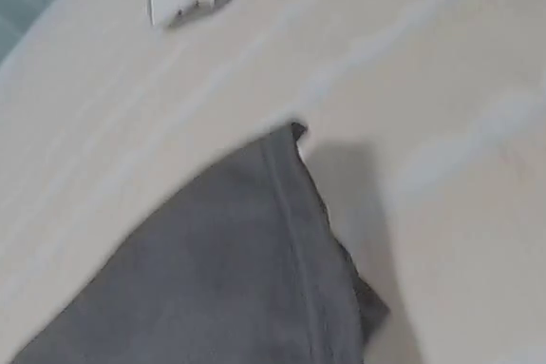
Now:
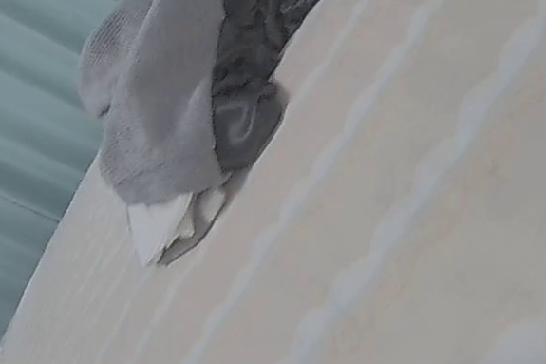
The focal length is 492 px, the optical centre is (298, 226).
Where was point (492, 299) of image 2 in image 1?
[493, 67]
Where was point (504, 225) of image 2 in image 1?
[519, 18]
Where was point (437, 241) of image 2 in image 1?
[456, 22]
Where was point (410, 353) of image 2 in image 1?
[409, 100]
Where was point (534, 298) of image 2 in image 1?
[529, 71]
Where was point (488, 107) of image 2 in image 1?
out of view
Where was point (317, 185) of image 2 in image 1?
out of view
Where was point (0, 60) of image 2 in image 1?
out of view
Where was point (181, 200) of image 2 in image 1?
out of view
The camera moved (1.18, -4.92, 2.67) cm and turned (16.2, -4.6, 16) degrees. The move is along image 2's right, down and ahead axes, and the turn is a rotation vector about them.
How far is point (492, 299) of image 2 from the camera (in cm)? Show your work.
In image 1: (493, 67)
Lens distortion: too large to triangulate
Depth by eye ≈ 13.9 cm
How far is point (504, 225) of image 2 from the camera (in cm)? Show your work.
In image 1: (519, 18)
Lens distortion: too large to triangulate
Depth by eye ≈ 14.7 cm
